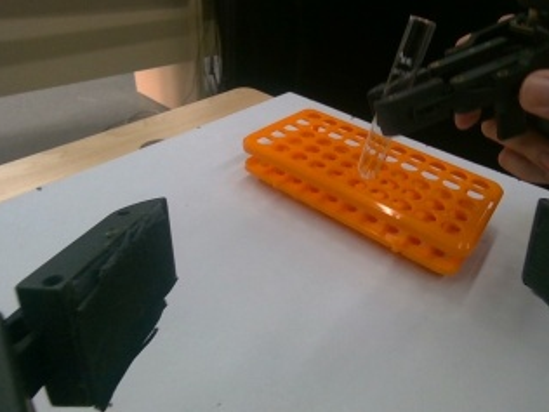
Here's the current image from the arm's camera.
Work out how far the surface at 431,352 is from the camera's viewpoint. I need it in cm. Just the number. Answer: 25.9
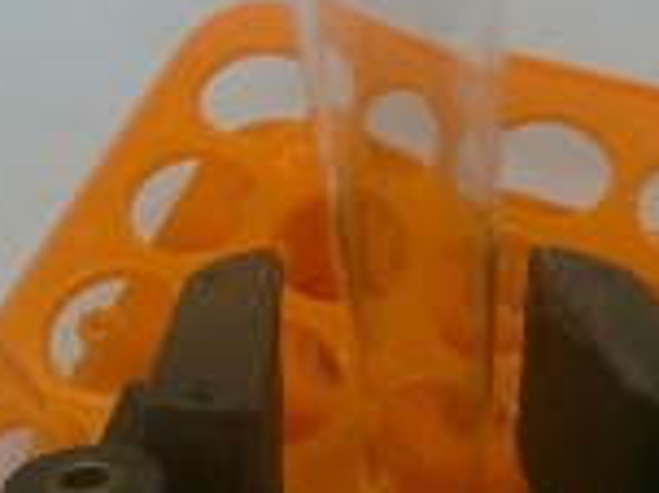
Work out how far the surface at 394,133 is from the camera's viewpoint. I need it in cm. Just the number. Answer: 7.3
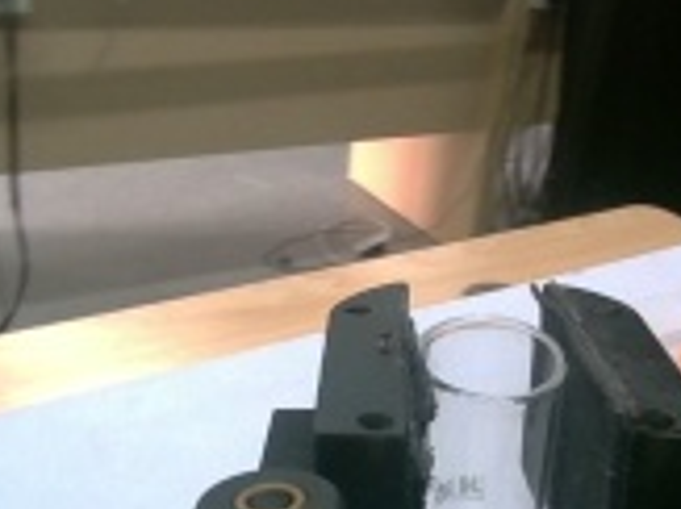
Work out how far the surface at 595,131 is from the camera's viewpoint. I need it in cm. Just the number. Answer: 158.7
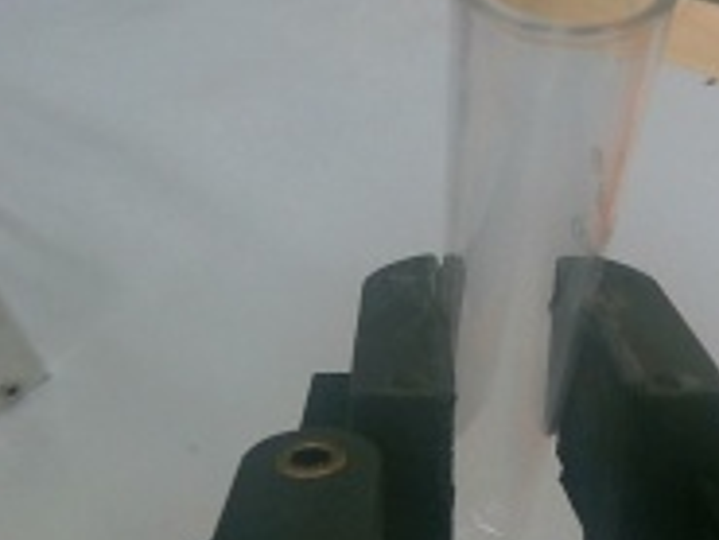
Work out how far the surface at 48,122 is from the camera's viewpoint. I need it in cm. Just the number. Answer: 43.7
